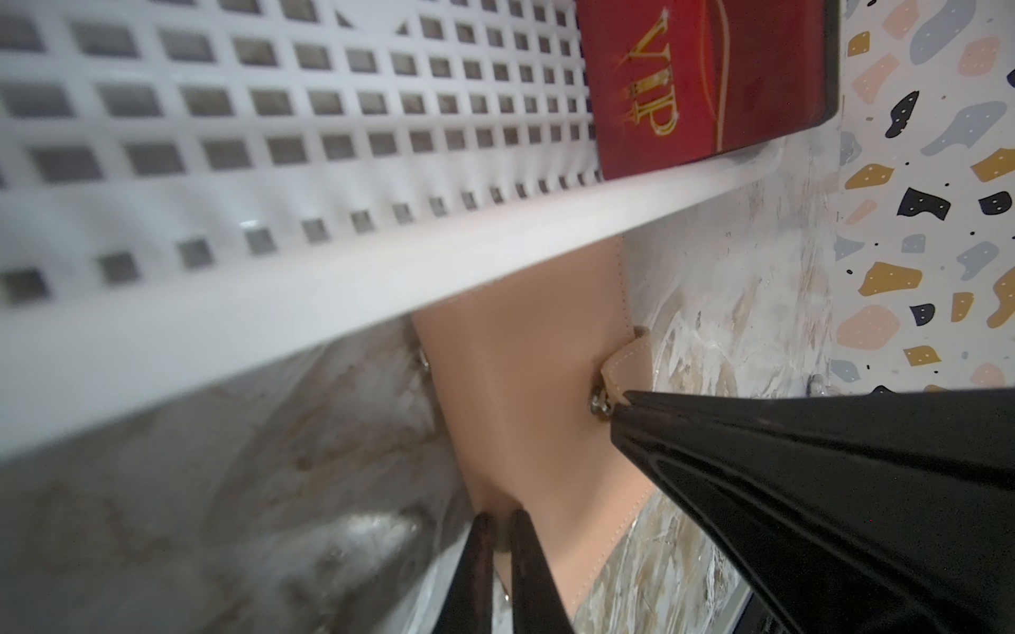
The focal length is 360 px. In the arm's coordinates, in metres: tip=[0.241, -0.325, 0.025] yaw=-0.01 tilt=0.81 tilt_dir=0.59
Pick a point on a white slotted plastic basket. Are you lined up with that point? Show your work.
White slotted plastic basket: pixel (273, 170)
Where the gripper would land if lowered straight down: (478, 514)
Error right in the picture ≈ -0.049 m
Error up in the picture ≈ 0.080 m
Picture right, in the arm's axes = (cos(yaw), sin(yaw)) = (cos(-0.01), sin(-0.01)) = (1.000, -0.010)
Picture up, in the arm's axes = (-sin(yaw), cos(yaw)) = (0.010, 1.000)
Move = error right × picture right + error up × picture up = -0.049 × (1.000, -0.010) + 0.080 × (0.010, 1.000) = (-0.048, 0.080) m
Target = tip + move = (0.241, -0.325) + (-0.048, 0.080) = (0.193, -0.245) m
Distance to move = √((-0.048)² + 0.080²) = 0.093 m
Lined up (within 0.02 m)? 0.093 ≥ 0.02, so no
